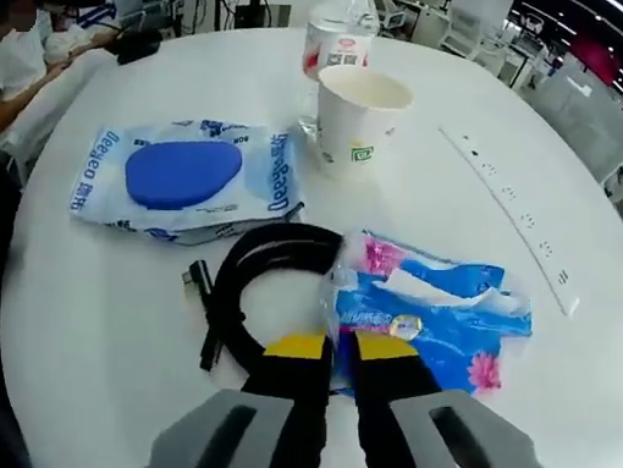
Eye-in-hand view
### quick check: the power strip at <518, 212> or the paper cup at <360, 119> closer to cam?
The paper cup is nearer the lens.

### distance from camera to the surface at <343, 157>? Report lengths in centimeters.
Somewhere near 19.8 cm.

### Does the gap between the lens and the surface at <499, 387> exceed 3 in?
Yep

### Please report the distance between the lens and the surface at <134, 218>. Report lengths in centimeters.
Roughly 16.6 cm from the viewpoint.

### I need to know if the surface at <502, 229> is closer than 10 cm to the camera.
Nope

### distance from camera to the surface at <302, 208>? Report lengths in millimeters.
It's roughly 179 mm from the lens.

